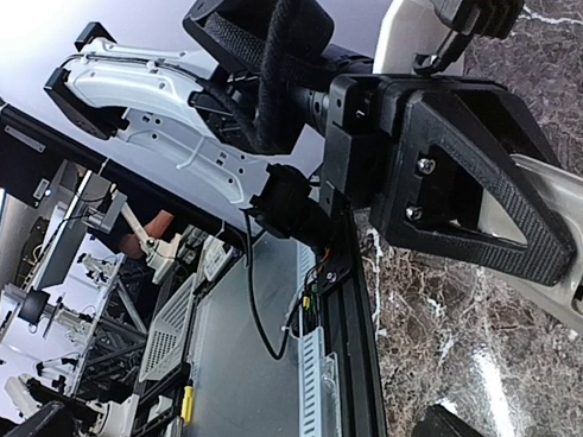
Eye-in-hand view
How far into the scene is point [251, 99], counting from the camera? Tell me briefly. Looks like 25.8 centimeters.
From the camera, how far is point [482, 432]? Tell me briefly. 26.2 centimeters or so.
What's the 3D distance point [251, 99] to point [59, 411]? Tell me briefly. Best guess: 21.9 centimeters.
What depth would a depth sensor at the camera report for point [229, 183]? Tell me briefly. That's 50.4 centimeters.
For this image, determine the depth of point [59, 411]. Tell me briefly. The camera is 8.1 centimeters from point [59, 411].
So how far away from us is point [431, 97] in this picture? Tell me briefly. 13.9 centimeters.
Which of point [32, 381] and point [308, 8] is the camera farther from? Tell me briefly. I think point [32, 381].
